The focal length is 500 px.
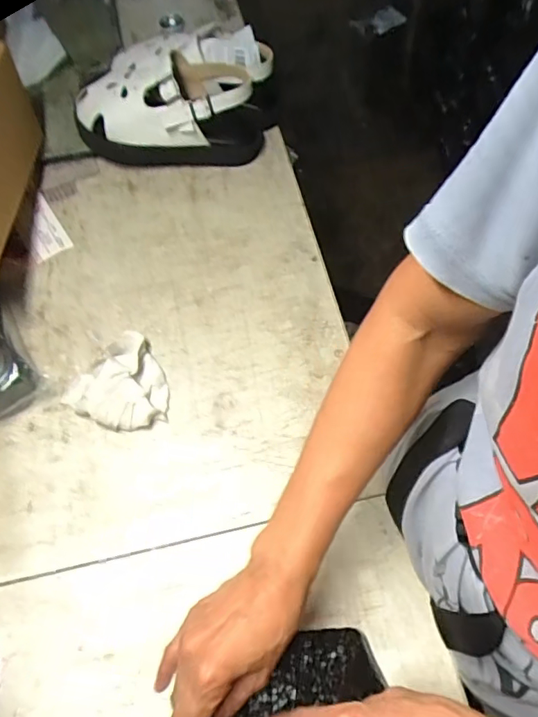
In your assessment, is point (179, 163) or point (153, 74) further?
point (179, 163)

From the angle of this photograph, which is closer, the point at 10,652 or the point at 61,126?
the point at 10,652

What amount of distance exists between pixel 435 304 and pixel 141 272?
0.406m

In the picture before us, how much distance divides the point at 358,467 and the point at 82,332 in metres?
0.377

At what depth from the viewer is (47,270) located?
59.8 cm

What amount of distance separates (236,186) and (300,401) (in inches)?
12.09

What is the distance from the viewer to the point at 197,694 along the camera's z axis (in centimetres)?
30.9

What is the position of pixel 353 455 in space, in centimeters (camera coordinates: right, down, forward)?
(5.6, 6.5, 33.1)

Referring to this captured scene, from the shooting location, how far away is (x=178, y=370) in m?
0.548

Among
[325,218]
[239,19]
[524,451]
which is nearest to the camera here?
[524,451]

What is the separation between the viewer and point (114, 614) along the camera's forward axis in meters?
0.447

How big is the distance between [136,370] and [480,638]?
378 millimetres

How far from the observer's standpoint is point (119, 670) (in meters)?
0.429

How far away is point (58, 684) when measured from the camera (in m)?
0.426

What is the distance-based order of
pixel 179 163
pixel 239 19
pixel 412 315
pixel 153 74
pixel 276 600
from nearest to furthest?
pixel 412 315, pixel 276 600, pixel 153 74, pixel 179 163, pixel 239 19

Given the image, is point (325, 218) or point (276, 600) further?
point (325, 218)

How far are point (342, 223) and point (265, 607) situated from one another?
132.3 cm

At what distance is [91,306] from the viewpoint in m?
0.584

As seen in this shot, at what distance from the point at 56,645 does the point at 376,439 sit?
0.342 m

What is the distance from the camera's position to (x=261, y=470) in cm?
50.0

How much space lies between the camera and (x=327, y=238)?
1496mm

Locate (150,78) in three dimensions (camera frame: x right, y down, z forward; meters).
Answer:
(-0.141, -0.332, 0.591)

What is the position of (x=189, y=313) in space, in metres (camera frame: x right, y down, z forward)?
(-0.092, -0.053, 0.578)
